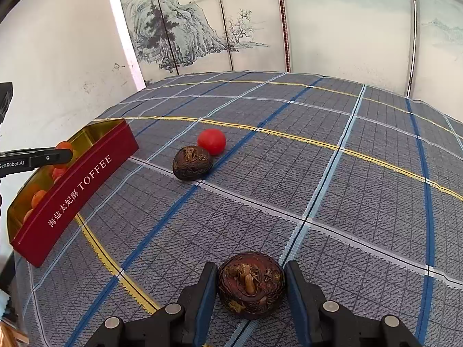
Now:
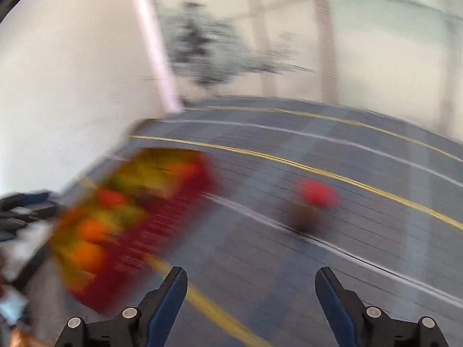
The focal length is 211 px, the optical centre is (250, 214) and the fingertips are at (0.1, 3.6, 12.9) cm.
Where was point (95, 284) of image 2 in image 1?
[27, 237]
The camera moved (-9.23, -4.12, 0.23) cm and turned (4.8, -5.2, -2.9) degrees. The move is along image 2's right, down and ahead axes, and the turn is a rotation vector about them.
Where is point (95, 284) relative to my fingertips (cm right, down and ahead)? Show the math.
Match in image 1: (27, 237)
Lens distortion: too large to triangulate
Depth ≈ 14.8 cm
Right of the camera ≈ -14.4 cm
Down from the camera ≈ 6.5 cm
Offset = (right, down, depth) − fingertips = (-14.4, 6.5, 14.8) − (0.1, 3.6, 12.9) = (-14.5, 2.9, 1.9) cm
Is that point where the fingertips would close? no
